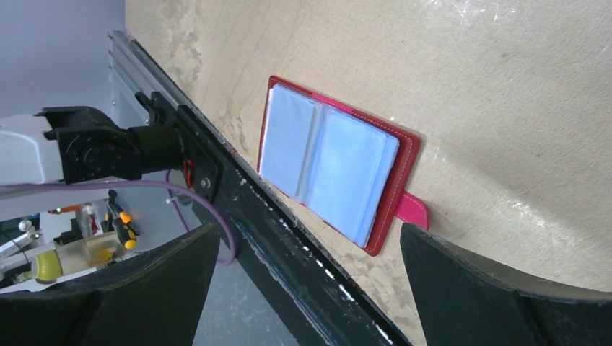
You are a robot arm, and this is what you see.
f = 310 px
Input: depth of the red cover located at (408,140)
(1) 208 mm
(2) 121 mm
Output: (1)
Input: How far sideways must you move the gripper to be aligned with the red cover located at (408,140)?
(1) left by 66 mm
(2) right by 66 mm
Output: (2)
Input: What's the depth of the card holder located at (328,154) in this frame?
(1) 252 mm
(2) 175 mm
Output: (1)
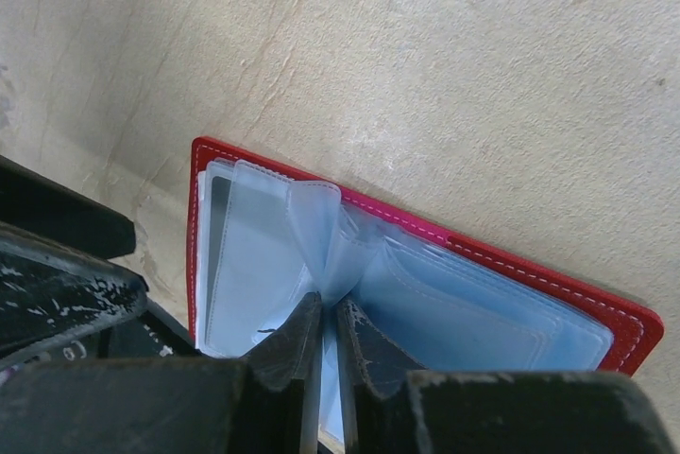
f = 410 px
Input: depth of the red cover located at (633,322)
(1) 108 mm
(2) 71 mm
Output: (1)
Input: How far sideways must you move the gripper to be aligned with the red cover?
(1) right by 81 mm
(2) left by 81 mm
Output: (1)
